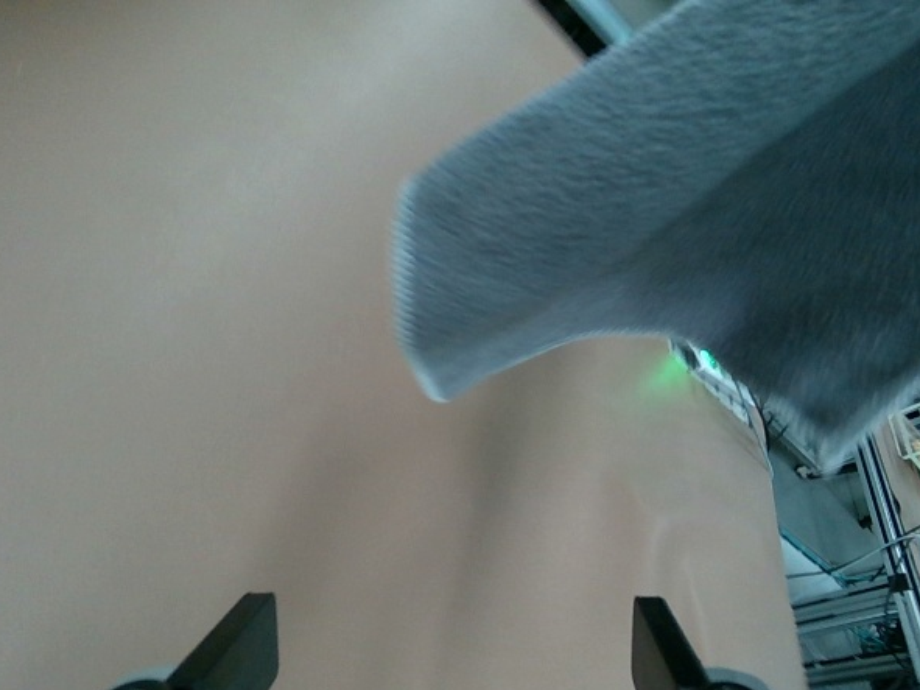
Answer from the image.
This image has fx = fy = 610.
The axial distance from the jaws to the grey cloth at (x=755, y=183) is 1.9cm.
To be in line with the grey cloth, the fingertips should slide 8.5cm to the right.
In the eye-in-hand camera, the up/down gap between the gripper's aim and the grey cloth is 11.8cm up.
